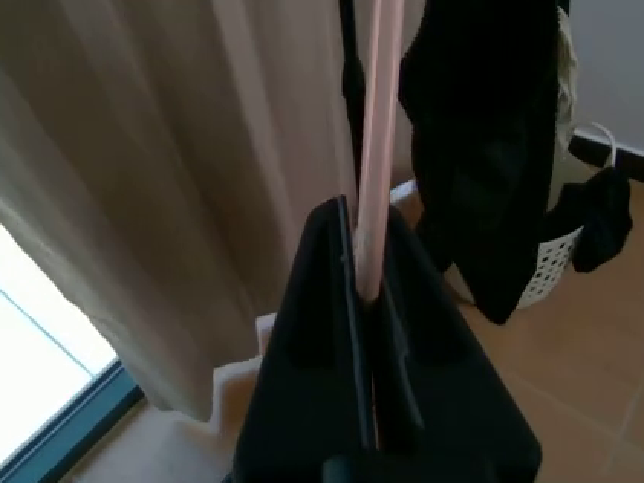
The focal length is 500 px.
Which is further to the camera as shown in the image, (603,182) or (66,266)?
(603,182)

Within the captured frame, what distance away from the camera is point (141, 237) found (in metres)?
0.887

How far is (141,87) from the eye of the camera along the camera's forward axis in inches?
30.17

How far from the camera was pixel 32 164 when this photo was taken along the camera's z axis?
0.667 meters

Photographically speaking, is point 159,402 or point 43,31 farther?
point 159,402

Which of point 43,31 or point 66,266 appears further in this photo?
point 66,266

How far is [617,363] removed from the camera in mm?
1169

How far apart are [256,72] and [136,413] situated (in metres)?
0.900

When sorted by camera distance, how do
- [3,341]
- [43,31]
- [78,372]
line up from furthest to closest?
[78,372], [3,341], [43,31]

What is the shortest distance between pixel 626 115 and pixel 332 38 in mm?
956

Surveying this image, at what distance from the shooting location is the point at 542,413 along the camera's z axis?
3.684 ft

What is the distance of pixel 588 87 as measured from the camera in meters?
1.420

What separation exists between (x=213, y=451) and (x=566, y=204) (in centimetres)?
98.2

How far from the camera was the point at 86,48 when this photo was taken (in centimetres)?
63.0

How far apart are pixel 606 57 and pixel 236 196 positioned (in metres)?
1.075

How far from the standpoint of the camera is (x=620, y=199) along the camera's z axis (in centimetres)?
108.9

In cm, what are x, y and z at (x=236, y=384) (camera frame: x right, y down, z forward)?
(-21.9, 36.4, 128.0)

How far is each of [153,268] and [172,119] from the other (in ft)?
0.938

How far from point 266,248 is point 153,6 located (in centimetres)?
56.7

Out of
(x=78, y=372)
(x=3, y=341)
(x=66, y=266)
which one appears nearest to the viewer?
(x=66, y=266)

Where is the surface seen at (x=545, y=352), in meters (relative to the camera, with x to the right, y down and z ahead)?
(0.539, 0.267, 1.212)

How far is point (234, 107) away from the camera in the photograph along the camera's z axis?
85.0cm

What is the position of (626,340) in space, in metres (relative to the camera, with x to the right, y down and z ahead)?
(0.729, 0.236, 1.201)
